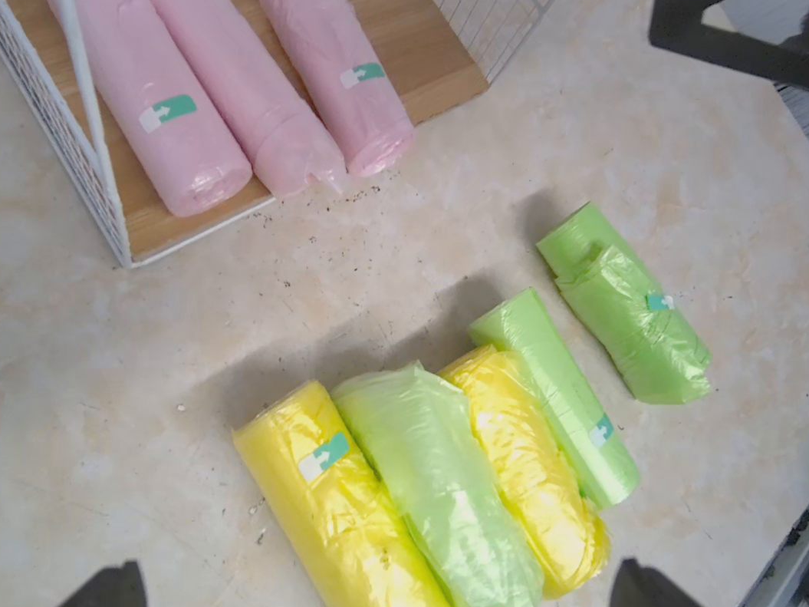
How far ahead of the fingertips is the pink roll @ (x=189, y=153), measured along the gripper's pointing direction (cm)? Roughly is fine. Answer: 19 centimeters ahead.
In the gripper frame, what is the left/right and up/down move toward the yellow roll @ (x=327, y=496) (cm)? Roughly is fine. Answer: Move the gripper 2 centimeters left and 10 centimeters down.
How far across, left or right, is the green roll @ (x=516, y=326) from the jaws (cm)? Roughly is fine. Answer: About 9 centimeters right.
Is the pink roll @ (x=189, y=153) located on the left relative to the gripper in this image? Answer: yes
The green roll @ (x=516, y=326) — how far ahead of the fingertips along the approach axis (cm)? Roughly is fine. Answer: About 21 centimeters.
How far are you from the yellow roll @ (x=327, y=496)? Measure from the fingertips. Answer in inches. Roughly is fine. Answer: About 6 inches from the yellow roll @ (x=327, y=496).
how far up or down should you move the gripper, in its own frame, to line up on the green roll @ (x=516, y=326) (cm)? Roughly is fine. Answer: The up/down move of the end effector in its own frame that lines it up with the green roll @ (x=516, y=326) is 7 centimeters down.
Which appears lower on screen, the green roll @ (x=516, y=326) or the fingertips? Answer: In the image, the fingertips appear lower than the green roll @ (x=516, y=326).
